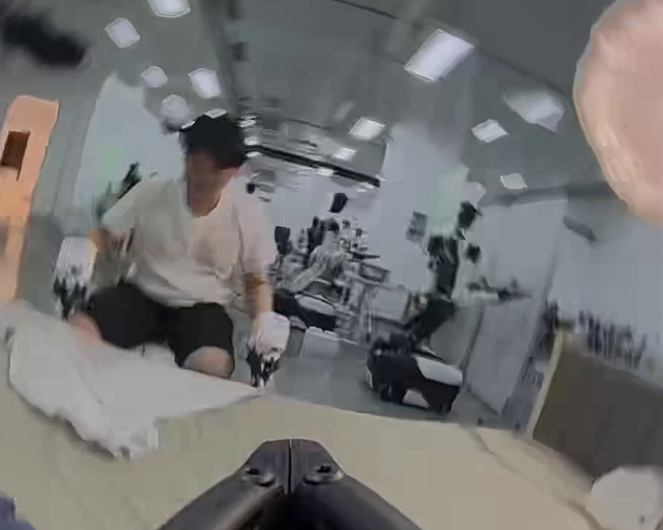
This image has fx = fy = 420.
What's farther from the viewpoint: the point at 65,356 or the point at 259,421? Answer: The point at 259,421.
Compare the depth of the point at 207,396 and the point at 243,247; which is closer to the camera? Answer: The point at 207,396.
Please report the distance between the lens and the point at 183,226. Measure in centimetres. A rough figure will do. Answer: 136 centimetres.
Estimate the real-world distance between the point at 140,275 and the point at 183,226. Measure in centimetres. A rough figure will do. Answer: 24 centimetres.
